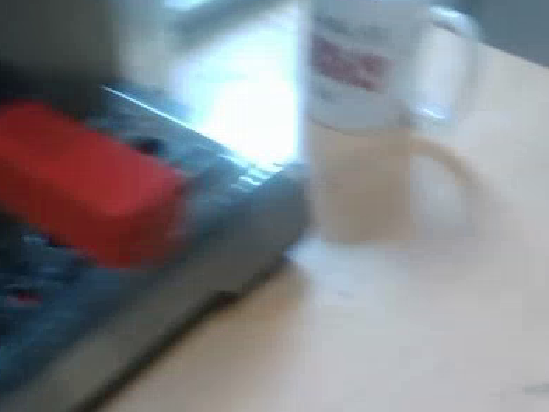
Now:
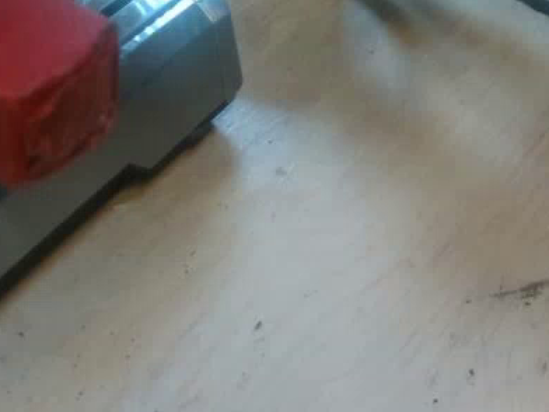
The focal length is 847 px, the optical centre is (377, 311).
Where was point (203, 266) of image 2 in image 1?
[275, 370]
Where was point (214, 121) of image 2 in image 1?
[290, 256]
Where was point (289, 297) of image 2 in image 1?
[344, 393]
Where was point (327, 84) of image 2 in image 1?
[385, 223]
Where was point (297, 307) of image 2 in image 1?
[351, 401]
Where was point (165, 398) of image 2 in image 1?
out of view
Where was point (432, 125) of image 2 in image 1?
[475, 252]
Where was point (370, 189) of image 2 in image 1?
[418, 306]
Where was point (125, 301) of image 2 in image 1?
[210, 398]
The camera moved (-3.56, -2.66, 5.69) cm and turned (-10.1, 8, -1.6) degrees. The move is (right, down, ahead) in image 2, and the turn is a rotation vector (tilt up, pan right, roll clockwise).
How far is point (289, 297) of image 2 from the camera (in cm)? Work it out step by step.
Match in image 1: (344, 393)
Lens distortion: small
With the camera's turn undone = (344, 393) rotated by (10.1, -8, 1.6) degrees = (224, 241)
Shift in x = 224 - 289 = -65 px
Pixels from centre = 224 - 377 = -153 px
Depth = (focal length * move right - pixels from centre * move ahead) / shift = (847 * (-3.56) - (-153) * 5.69) / (-65) = (-3015.32 - (-870.57)) / (-65) = -2144.75 / (-65) = 33.0 cm
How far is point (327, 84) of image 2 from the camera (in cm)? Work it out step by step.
Match in image 1: (385, 223)
Lens distortion: small
With the camera's turn undone = (385, 223) rotated by (10.1, -8, 1.6) degrees = (269, 65)
Shift in x = 269 - 327 = -58 px
Pixels from centre = 269 - 377 = -108 px
Depth = (focal length * move right - pixels from centre * move ahead) / shift = (847 * (-3.56) - (-108) * 5.69) / (-58) = (-3015.32 - (-614.52)) / (-58) = -2400.8 / (-58) = 41.4 cm
